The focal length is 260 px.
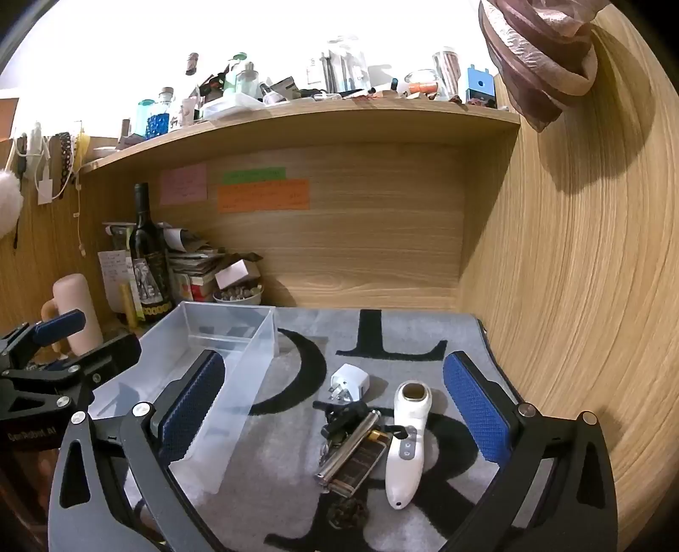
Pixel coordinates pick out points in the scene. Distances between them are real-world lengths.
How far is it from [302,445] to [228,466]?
7.9 cm

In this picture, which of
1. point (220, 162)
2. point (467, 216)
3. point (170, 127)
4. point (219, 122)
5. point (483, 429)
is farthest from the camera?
point (220, 162)

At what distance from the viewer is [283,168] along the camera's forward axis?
0.487 meters

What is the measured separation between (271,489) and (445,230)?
510mm

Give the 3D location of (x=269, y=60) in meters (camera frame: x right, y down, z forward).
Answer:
(-0.130, -0.455, 0.386)

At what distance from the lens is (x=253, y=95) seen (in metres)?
0.359

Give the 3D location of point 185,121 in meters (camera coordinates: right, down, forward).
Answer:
(-0.228, -0.249, 0.304)

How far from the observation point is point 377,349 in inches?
15.40

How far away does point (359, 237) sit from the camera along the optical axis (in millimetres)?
518

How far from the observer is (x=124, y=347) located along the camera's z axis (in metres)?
0.107

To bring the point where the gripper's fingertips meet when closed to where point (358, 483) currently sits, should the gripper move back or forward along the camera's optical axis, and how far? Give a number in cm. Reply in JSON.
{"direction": "forward", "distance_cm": 4.3}

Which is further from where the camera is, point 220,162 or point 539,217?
point 220,162

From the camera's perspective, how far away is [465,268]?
1.565 ft

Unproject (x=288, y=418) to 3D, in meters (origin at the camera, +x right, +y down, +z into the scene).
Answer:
(-0.049, 0.153, 0.262)

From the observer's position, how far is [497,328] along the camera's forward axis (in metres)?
0.332

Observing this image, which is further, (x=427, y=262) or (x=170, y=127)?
(x=427, y=262)

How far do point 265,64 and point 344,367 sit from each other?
0.574 meters

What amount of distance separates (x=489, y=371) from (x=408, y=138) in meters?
0.398

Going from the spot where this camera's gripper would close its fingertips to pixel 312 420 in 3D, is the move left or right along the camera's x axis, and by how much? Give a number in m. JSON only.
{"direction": "left", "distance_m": 0.024}

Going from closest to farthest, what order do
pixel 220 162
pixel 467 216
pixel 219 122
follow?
1. pixel 219 122
2. pixel 467 216
3. pixel 220 162

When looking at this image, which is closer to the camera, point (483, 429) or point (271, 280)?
point (483, 429)

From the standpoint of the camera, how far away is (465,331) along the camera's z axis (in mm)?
389

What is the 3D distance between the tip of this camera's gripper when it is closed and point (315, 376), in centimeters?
22.6

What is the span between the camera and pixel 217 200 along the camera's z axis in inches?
20.53

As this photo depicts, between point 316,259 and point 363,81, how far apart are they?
0.375 meters

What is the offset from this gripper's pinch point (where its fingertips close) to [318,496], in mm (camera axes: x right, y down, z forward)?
(-13, 147, 40)

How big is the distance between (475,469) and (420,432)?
72mm
